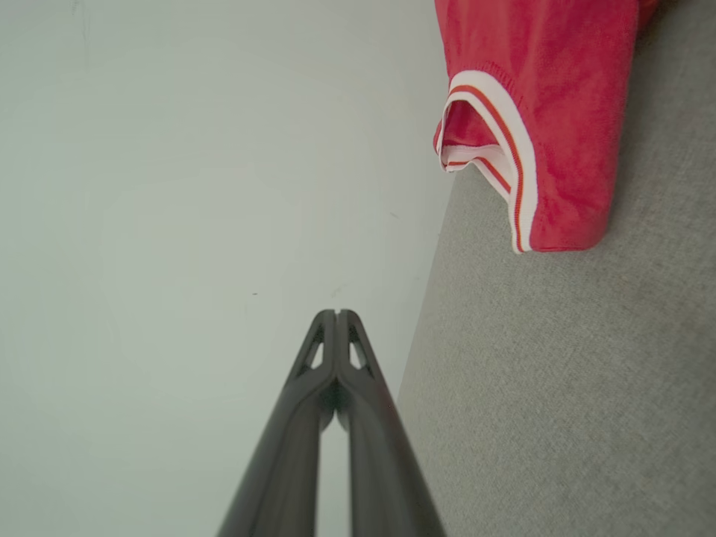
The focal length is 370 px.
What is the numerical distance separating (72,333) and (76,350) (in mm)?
35

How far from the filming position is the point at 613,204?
0.563ft

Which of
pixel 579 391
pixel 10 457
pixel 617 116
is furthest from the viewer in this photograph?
pixel 10 457

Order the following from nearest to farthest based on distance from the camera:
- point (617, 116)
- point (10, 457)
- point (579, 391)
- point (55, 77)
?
point (617, 116), point (579, 391), point (55, 77), point (10, 457)

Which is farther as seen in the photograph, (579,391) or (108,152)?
(108,152)

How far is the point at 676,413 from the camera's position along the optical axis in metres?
0.13

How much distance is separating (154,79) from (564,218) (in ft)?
1.91

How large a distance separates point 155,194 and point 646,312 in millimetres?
605

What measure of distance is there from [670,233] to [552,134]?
0.192ft

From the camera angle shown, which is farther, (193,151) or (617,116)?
(193,151)

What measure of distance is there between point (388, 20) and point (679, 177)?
1.634ft

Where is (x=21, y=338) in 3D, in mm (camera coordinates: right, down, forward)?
(-583, 121, 589)

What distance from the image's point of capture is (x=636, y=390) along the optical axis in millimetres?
147

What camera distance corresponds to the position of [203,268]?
57.4cm

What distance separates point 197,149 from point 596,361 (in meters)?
0.56

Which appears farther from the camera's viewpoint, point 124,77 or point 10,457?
point 10,457

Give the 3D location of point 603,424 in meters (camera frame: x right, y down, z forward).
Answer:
(0.107, 0.068, 0.161)

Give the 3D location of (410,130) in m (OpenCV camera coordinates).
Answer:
(0.077, -0.202, 0.541)

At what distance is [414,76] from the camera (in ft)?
1.74

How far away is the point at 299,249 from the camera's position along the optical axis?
0.57 meters

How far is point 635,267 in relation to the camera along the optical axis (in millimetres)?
156

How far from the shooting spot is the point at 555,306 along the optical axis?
203 mm

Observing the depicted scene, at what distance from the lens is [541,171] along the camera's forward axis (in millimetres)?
155
